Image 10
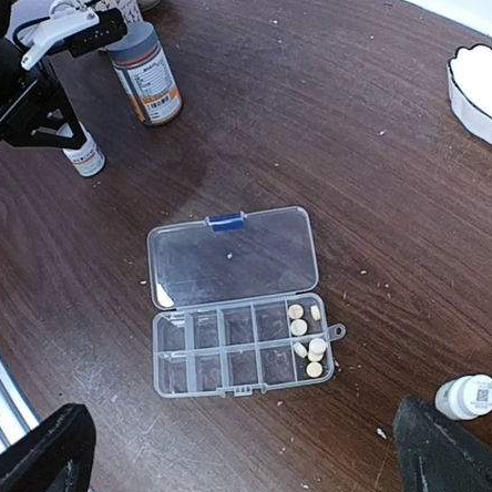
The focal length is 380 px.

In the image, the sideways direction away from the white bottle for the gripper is left.
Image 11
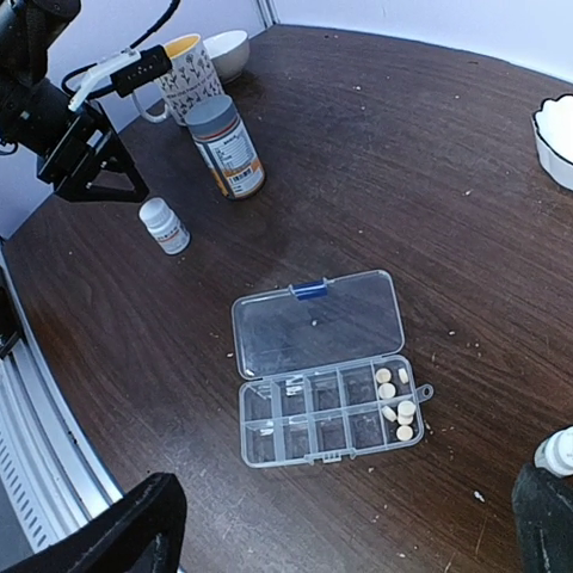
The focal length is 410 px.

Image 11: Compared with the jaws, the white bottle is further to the left in the image.
